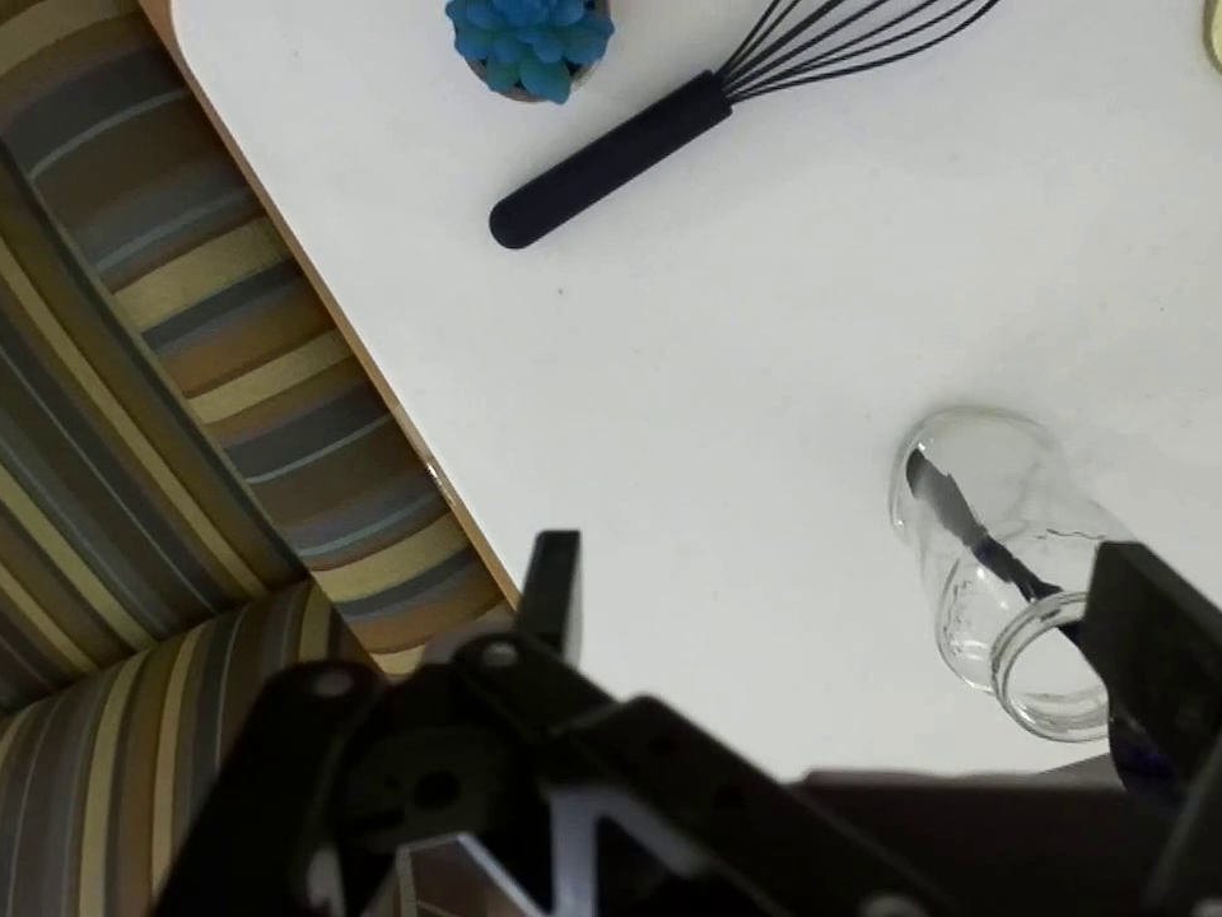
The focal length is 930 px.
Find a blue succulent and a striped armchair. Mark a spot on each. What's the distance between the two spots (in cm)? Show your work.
Blue succulent: pixel (525, 52), depth ≈ 34.9 cm
Striped armchair: pixel (157, 524), depth ≈ 79.2 cm
Gap across the image ≈ 43.2 cm
Depth gap = 79.2 - 34.9 = 44.3 cm
Straight-line distance = sqrt(gap across the image^2 + depth gap^2) = sqrt(43.2^2 + 44.3^2) = 61.9 cm
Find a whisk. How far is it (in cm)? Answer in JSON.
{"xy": [819, 42], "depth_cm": 41.2}
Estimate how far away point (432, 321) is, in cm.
47.0
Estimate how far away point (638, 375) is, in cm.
47.9
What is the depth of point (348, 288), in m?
0.464
